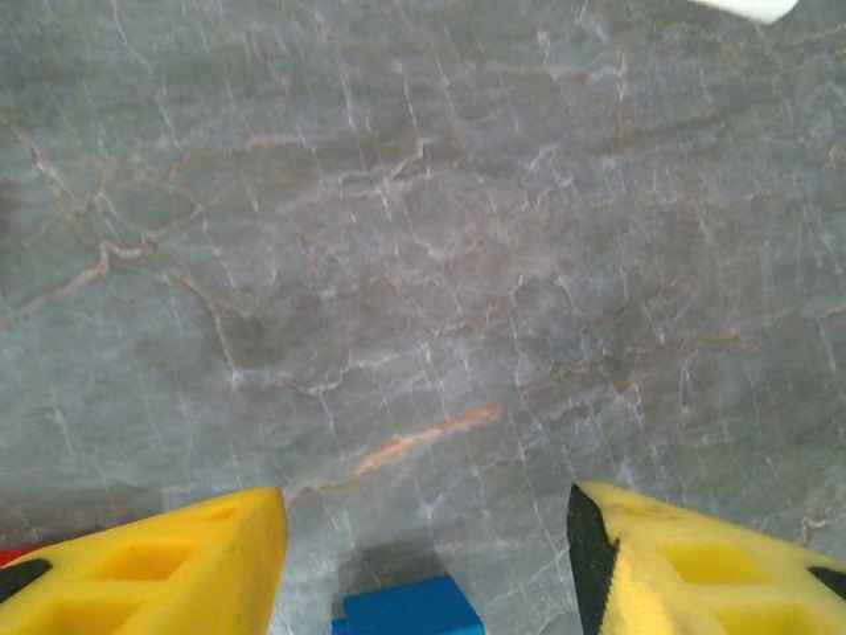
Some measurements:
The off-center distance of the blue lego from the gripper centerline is 0.6 centimetres to the left.
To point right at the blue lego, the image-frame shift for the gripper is down.
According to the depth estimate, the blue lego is 16.0 centimetres from the camera.
